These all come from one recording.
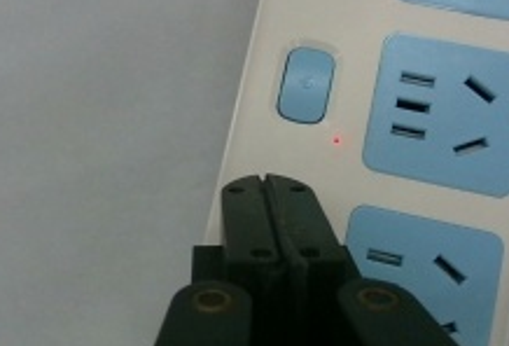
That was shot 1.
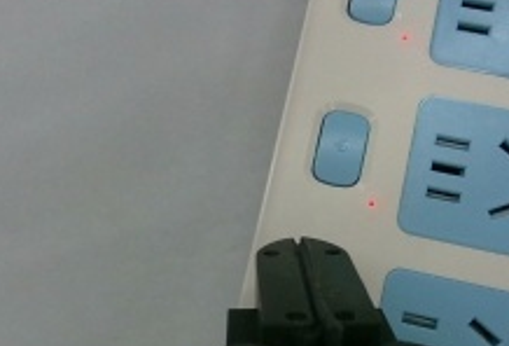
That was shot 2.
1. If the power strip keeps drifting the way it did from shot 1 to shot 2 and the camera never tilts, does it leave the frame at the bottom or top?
bottom
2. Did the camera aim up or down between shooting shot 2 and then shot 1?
down
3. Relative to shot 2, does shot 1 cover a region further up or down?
down
